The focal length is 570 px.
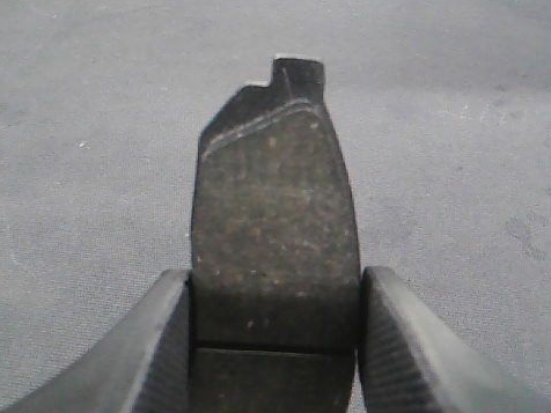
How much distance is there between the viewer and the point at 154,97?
593 millimetres

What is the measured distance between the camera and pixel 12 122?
1.878ft

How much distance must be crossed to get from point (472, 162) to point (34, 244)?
367 millimetres

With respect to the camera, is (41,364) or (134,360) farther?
(41,364)

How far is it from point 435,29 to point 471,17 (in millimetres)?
55

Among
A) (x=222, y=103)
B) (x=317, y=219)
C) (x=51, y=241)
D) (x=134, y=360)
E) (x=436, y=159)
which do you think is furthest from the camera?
(x=222, y=103)

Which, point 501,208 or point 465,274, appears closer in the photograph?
point 465,274

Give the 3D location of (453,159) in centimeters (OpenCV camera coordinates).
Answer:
(15.6, -4.2, 49.9)

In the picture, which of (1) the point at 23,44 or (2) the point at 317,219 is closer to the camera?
(2) the point at 317,219

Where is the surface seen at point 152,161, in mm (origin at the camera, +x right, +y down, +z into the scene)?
(-111, -41, 515)

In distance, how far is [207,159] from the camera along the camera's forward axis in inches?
4.69

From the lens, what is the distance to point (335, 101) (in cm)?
57.3

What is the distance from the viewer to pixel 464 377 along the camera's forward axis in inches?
3.11

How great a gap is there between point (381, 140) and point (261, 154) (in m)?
0.419

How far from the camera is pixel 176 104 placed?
582mm

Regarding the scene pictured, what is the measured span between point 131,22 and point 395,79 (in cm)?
35.2

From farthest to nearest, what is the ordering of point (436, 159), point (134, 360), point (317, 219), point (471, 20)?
point (471, 20) > point (436, 159) > point (317, 219) > point (134, 360)

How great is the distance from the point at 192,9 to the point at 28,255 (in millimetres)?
433

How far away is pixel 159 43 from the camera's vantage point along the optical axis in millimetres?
682

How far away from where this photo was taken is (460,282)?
402 mm

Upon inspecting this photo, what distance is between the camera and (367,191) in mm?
473

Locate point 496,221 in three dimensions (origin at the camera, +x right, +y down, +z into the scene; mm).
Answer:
(169, 11, 442)

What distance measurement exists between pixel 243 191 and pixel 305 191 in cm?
1.3
